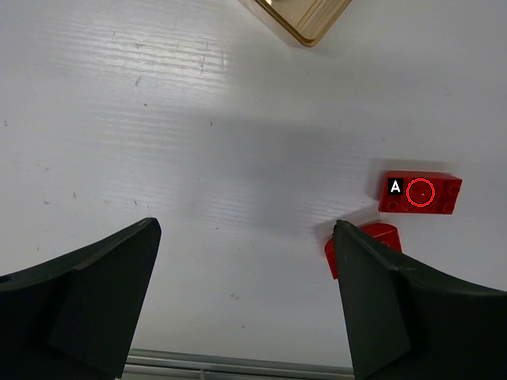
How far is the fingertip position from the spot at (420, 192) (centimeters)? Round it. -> 18
